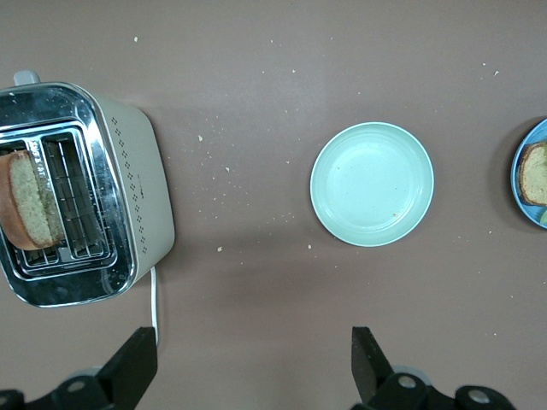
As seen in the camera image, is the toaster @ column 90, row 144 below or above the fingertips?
above
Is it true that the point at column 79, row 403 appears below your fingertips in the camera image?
yes
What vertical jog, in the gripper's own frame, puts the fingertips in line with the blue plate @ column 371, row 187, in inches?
2.5 up
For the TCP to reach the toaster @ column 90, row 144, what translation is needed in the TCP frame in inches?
7.5 to the left; 4.5 up; 7.9 forward
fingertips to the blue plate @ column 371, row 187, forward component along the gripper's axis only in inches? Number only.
15.3
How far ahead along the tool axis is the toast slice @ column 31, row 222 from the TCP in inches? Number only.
6.8
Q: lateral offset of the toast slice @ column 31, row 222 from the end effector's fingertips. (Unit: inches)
9.5 to the left
